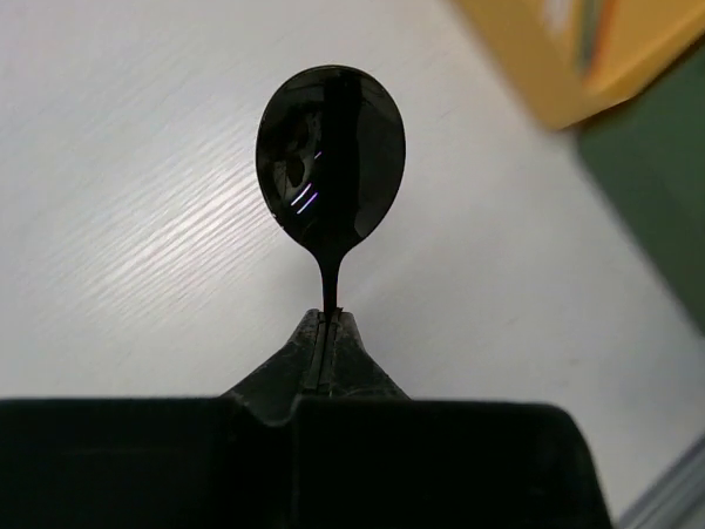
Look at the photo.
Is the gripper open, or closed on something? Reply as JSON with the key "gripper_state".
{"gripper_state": "closed on something"}
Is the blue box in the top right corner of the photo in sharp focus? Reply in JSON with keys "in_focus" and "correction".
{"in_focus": false, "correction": "The box-like object in the top right corner is yellow, not blue."}
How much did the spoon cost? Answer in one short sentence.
I can't tell the spoon's price from a photo.
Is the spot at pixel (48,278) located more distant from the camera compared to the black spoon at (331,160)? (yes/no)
yes
